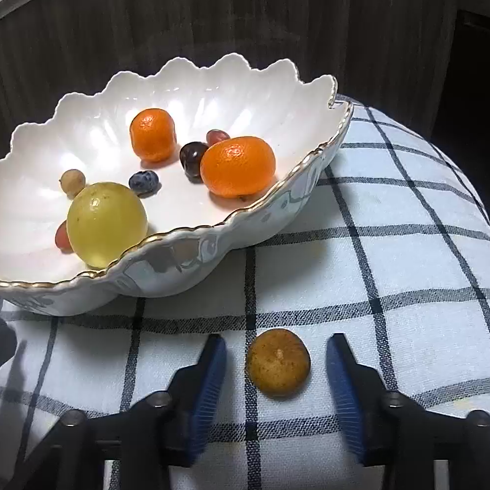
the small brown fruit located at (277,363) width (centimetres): 2.5
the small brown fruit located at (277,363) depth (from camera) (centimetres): 10.7
